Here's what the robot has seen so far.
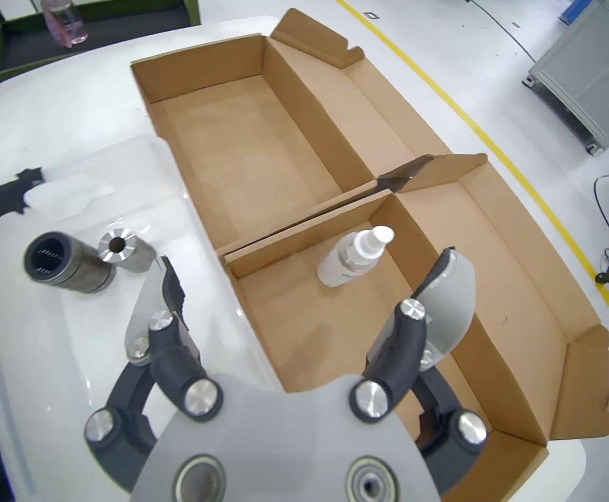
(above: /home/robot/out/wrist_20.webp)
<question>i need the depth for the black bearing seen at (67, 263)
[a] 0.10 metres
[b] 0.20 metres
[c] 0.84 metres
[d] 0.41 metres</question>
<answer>[b]</answer>
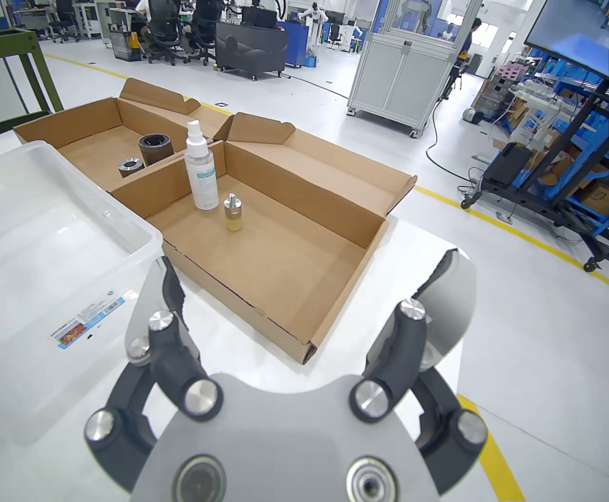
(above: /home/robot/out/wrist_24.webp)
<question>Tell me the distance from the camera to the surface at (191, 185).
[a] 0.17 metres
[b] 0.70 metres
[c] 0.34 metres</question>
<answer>[c]</answer>
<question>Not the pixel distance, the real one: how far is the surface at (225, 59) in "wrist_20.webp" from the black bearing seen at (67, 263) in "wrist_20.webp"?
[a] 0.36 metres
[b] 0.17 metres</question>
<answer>[a]</answer>
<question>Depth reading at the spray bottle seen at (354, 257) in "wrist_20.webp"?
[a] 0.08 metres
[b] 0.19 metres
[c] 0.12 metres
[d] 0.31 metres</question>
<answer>[b]</answer>
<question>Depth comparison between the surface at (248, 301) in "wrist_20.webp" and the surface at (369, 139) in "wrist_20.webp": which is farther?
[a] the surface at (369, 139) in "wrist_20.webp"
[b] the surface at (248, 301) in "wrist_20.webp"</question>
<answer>[a]</answer>
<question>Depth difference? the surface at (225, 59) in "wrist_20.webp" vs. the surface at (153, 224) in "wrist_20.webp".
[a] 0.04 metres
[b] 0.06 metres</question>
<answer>[b]</answer>
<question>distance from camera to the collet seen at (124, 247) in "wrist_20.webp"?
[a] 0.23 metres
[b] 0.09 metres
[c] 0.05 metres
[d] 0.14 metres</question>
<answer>[a]</answer>
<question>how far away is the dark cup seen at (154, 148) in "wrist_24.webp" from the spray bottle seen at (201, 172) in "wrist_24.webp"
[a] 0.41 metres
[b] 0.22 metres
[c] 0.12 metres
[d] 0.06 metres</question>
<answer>[c]</answer>
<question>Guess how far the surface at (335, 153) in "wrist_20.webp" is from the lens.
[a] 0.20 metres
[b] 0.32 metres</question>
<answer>[b]</answer>
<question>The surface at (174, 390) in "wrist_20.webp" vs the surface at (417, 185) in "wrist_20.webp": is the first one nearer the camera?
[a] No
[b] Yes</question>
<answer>[b]</answer>
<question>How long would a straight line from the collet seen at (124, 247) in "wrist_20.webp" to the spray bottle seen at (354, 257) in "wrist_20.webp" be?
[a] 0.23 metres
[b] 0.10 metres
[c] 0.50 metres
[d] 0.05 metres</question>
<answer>[a]</answer>
